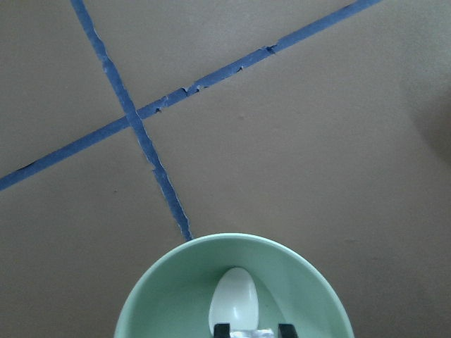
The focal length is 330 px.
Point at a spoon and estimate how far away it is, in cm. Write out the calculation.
Position in the image: (234, 305)
Edge pixels: (211, 302), (256, 297)
Size in the image = √((256 − 211)² + (302 − 297)²) = 45 px
Actual size ≈ 3.1 cm
Depth = focal length × actual size / size in the image = 330 × 3.1 / 45 = 22.7 cm
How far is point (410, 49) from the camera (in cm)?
26.5
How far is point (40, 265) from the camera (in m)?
0.25
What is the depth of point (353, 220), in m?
0.24
